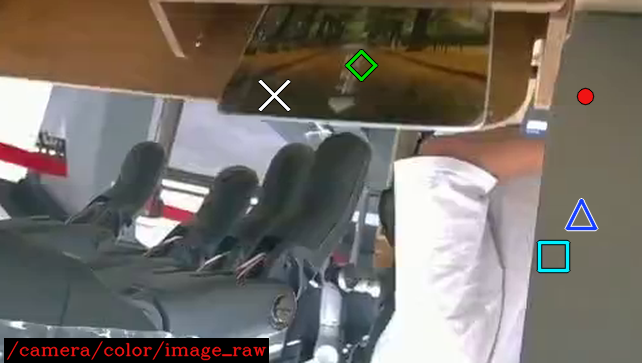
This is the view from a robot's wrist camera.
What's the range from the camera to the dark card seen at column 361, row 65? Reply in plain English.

126 mm or so.

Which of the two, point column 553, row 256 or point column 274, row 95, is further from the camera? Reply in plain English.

Looks like point column 553, row 256.

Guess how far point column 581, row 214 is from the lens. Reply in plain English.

It's about 290 mm away.

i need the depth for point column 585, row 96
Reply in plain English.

Depth: 329 mm.

